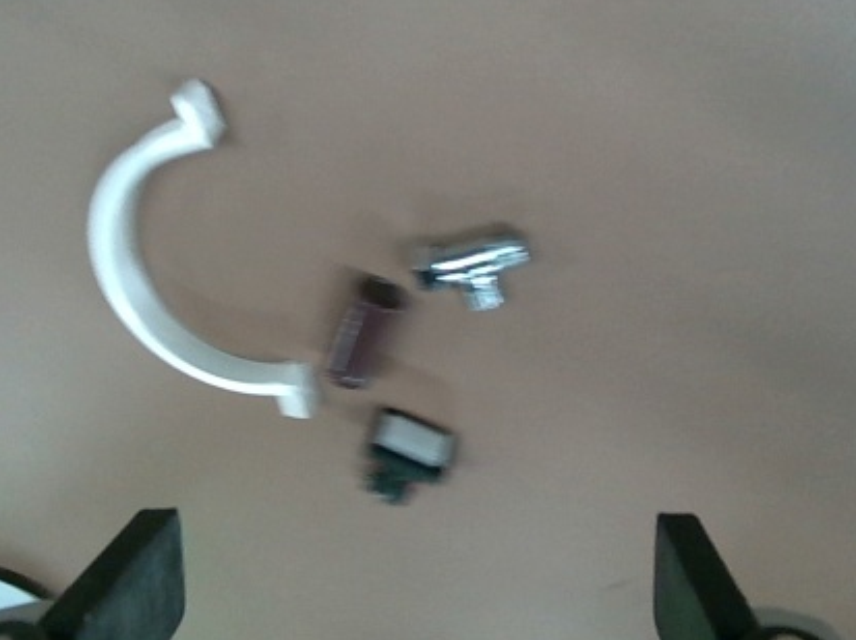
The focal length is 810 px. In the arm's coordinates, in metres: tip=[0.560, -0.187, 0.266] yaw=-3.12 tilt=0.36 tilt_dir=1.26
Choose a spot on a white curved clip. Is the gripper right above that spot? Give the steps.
White curved clip: pixel (133, 268)
Spot straight below the gripper: (510, 154)
Error right in the picture: about -0.220 m
Error up in the picture: about -0.071 m
Picture right, in the arm's axes = (cos(yaw), sin(yaw)) = (cos(-3.12), sin(-3.12)) = (-1.000, -0.022)
Picture up, in the arm's axes = (-sin(yaw), cos(yaw)) = (0.022, -1.000)
Move = error right * picture right + error up * picture up = -0.220 * (-1.000, -0.022) + (-0.071) * (0.022, -1.000) = (0.218, 0.076) m
New position = tip + move = (0.560, -0.187) + (0.218, 0.076) = (0.778, -0.111) m
Length of the move = sqrt(0.218^2 + 0.076^2) = 0.231 m
Lined up (within 0.02 m)? 0.231 >= 0.02, so no
